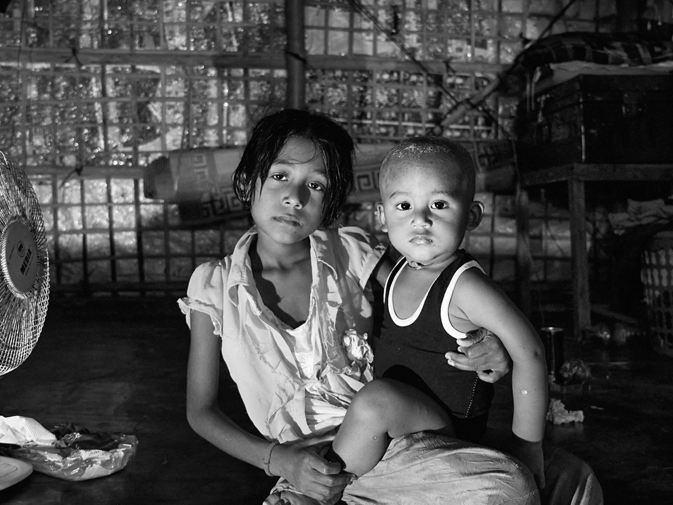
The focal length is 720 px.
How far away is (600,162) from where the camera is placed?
4.08 m

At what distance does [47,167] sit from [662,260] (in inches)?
164

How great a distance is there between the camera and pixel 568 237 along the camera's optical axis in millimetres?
5688

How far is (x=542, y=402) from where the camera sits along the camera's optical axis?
5.21ft

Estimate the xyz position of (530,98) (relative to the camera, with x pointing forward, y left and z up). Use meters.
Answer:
(4.95, -1.32, 1.05)

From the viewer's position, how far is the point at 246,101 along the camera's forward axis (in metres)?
5.42

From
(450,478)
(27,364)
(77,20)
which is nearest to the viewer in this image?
(450,478)

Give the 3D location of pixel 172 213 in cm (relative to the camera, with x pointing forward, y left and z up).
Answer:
(541, 125, 30)

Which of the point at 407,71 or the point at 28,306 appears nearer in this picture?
the point at 28,306

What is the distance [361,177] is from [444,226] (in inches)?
142

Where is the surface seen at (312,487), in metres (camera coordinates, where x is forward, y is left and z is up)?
(1.66, 0.06, -0.54)

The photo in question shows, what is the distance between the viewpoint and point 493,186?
5449 mm

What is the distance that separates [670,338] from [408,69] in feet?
8.92

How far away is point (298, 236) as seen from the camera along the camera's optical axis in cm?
189

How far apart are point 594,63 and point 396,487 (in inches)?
145

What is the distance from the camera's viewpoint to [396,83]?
5.51 m

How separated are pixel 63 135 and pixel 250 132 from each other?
55.2 inches

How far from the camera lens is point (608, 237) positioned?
5470 mm

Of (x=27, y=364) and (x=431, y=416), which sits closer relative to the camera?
(x=431, y=416)

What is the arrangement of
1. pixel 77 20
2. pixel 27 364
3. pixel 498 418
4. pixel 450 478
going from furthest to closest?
pixel 77 20 → pixel 27 364 → pixel 498 418 → pixel 450 478

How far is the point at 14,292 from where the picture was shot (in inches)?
64.5

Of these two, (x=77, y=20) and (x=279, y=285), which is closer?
(x=279, y=285)

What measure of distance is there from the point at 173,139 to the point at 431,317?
13.6 ft
